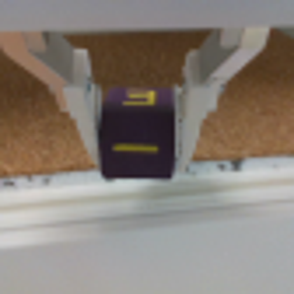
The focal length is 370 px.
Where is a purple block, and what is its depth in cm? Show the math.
Pixel: (138, 127)
Endpoints: (136, 89), (136, 176)
Size in pixels = 176 - 89 = 87 px
Physical size ≈ 4.2 cm
Distance = focal length × physical size / size in pixels = 370 × 4.2 / 87 = 17.9 cm
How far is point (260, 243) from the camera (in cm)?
19.5
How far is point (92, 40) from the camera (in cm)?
45.6
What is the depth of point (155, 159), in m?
0.176
